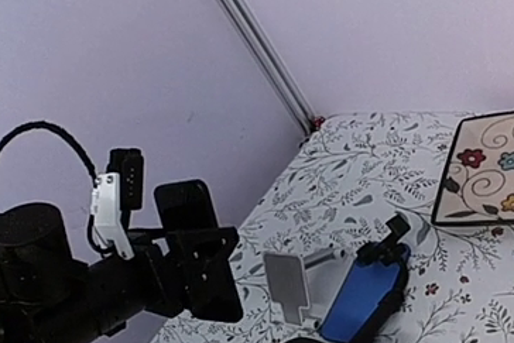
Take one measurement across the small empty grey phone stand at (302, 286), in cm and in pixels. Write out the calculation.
Real size ≈ 9.1 cm
Endpoints: (269, 288), (340, 284)
Apparent size = sqrt((340 - 269)^2 + (288 - 284)^2) = 71 px
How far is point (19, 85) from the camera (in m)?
0.59
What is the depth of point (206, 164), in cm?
84.5
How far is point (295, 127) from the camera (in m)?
0.99
